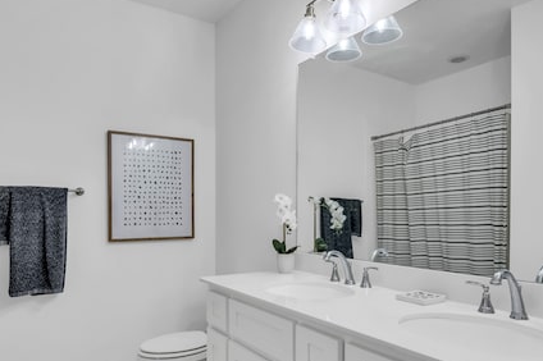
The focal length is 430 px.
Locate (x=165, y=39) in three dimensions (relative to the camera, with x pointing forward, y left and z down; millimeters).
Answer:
(3128, 747, -1001)

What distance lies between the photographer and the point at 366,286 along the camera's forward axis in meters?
1.78

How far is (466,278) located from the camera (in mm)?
1458

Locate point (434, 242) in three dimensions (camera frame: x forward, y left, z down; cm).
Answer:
(161, -63, 24)

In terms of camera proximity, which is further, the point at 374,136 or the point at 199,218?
the point at 199,218

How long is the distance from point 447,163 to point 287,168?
1028mm

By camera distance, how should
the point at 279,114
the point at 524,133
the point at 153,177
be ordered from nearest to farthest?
the point at 524,133
the point at 279,114
the point at 153,177

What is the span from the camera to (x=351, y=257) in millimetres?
1999

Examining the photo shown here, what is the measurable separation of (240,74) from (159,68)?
1.96ft

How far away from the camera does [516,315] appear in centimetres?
121

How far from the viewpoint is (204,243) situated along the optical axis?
3192 millimetres

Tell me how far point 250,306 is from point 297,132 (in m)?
1.06

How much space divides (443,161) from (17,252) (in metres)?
2.36

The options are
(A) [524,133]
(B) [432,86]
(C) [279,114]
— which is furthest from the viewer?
(C) [279,114]

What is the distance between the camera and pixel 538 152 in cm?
129

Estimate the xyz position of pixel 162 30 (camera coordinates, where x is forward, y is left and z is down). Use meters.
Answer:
(3.12, 0.77, -1.06)

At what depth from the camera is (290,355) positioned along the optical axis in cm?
142

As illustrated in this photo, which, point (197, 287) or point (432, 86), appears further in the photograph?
point (197, 287)

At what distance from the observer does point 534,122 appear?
1.31 metres

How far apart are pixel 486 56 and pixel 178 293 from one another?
246 centimetres

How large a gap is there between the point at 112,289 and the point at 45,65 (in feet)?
4.83

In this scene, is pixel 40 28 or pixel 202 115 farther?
pixel 202 115

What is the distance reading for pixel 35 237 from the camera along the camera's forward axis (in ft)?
8.44
